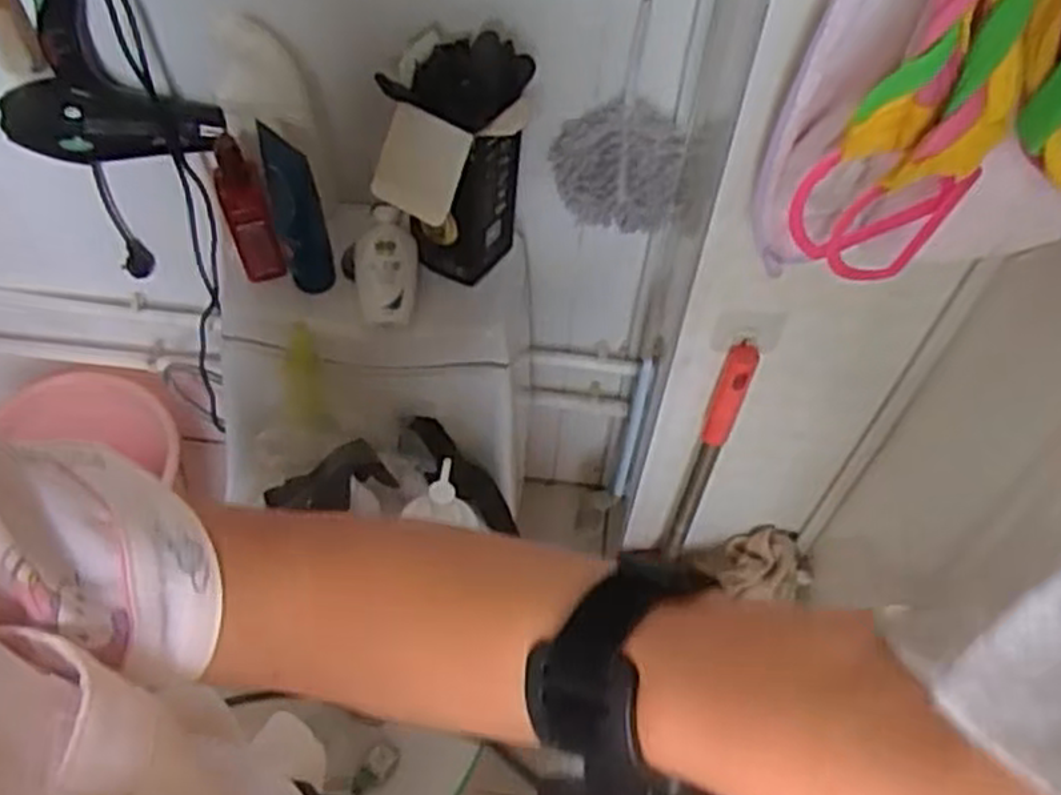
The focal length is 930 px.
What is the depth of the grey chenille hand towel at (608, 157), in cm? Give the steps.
Edges: (623, 95), (623, 234)
Real span ≈ 14.5 cm
Span in pixels = 234 - 95 = 139 px
Depth = focal length · real span / span in pixels = 930 · 14.5 / 139 = 97.0 cm
